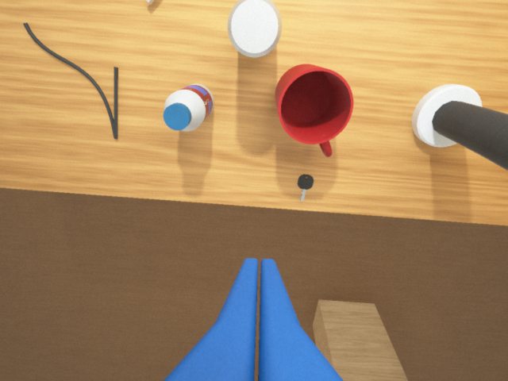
If the end effector should aim straight at the bottle at (188,107), what in-plane move is needed? -> Left: 9.0 centimetres, up: 0.5 centimetres.
For the mug at (313,105), what's the left/right correction for the gripper? -> Right: 7.5 centimetres.
What translation, sideways and vertical only, points the jaws at the point at (150,90)? -> Left: 17.2 centimetres, up: 1.1 centimetres.
